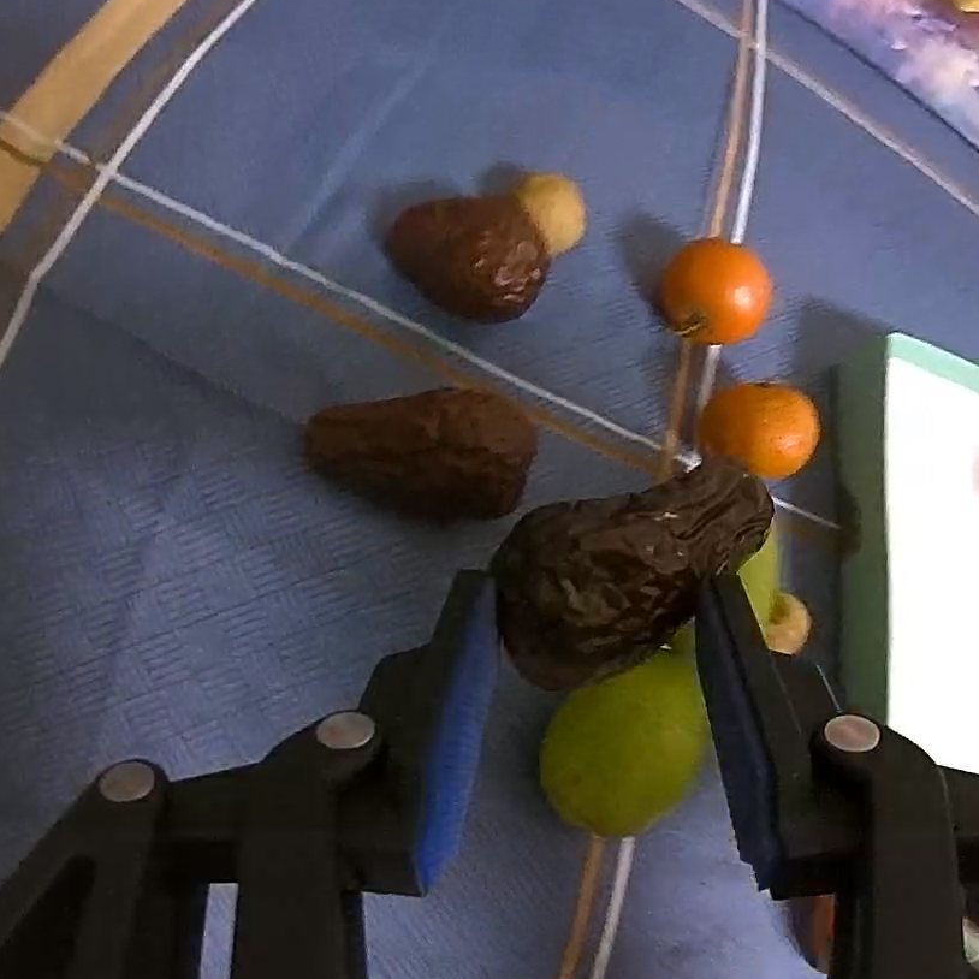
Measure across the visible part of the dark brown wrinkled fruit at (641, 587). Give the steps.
Actual size ~ 2.8 cm
Edge pixels: (615, 497), (658, 646)
Size in pixels = sqrt((658 - 615)**2 + (646 - 497)**2) = 155 px
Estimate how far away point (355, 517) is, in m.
0.180
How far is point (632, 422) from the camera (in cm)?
22.8
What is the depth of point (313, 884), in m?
0.054
